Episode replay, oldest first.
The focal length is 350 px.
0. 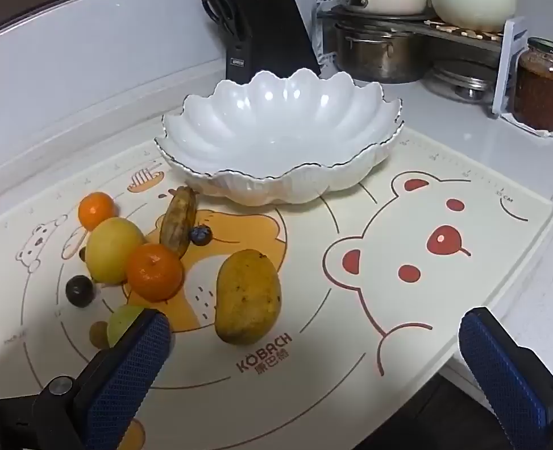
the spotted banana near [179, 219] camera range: 327 millimetres.
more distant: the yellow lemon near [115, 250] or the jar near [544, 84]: The jar.
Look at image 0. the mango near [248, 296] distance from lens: 242 millimetres.
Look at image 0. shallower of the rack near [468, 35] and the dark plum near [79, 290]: The dark plum.
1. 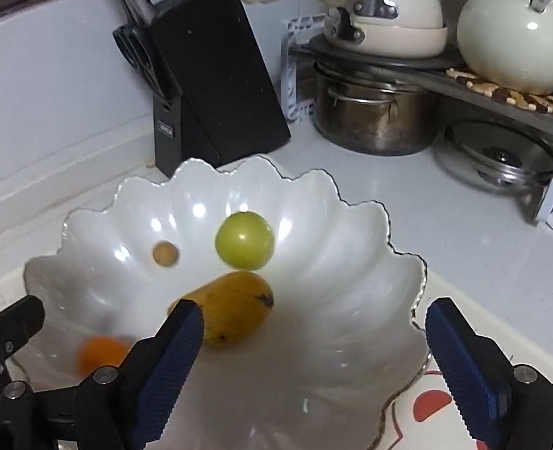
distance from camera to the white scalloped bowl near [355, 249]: 267 millimetres.
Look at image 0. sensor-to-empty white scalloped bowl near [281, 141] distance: 462 millimetres.
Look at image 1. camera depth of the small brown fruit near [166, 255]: 302 millimetres.
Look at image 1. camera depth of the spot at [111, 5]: 330 millimetres.
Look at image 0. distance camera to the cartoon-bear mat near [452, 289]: 259 millimetres.
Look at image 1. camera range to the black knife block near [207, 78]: 345 millimetres.
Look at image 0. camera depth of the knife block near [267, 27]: 514 millimetres.
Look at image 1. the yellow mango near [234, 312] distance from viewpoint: 227 millimetres.
